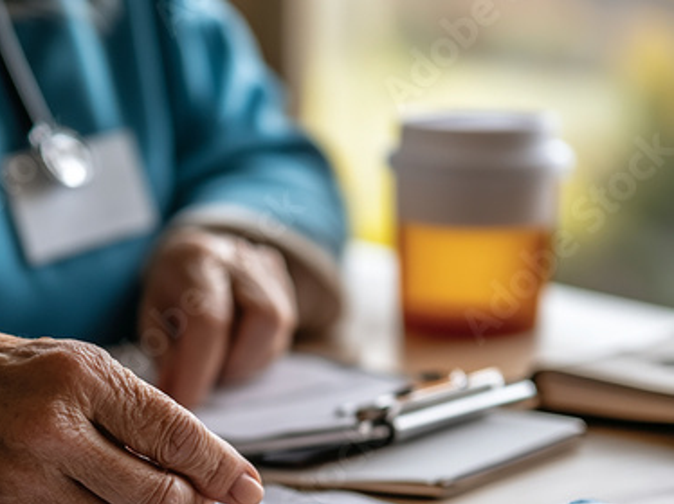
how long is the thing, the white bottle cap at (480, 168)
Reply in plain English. I make the white bottle cap at (480, 168) about 3.3 in.
